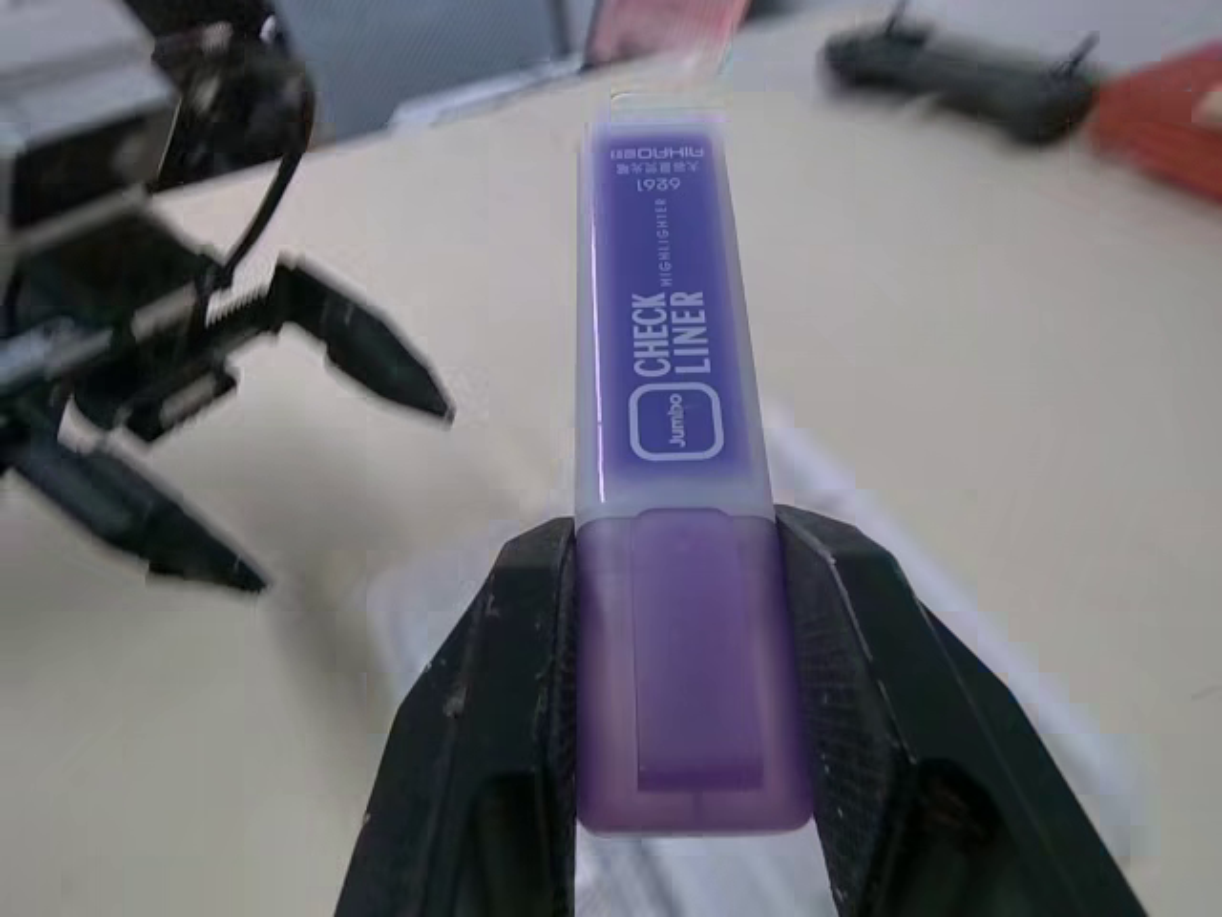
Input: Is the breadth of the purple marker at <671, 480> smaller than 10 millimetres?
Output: No
